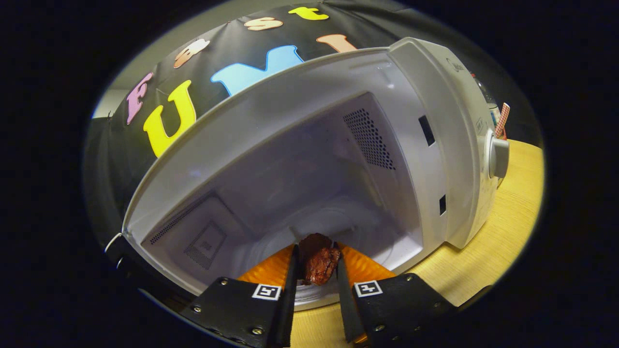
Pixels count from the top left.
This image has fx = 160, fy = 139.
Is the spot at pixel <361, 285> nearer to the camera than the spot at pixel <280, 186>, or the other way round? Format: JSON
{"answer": "spot at pixel <361, 285>"}

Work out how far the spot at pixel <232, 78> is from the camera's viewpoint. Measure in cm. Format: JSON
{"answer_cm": 37}

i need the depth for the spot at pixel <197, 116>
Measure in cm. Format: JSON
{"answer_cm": 38}

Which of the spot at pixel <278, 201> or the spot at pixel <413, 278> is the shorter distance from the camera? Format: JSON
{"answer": "spot at pixel <413, 278>"}

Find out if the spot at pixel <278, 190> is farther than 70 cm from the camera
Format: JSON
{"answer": false}

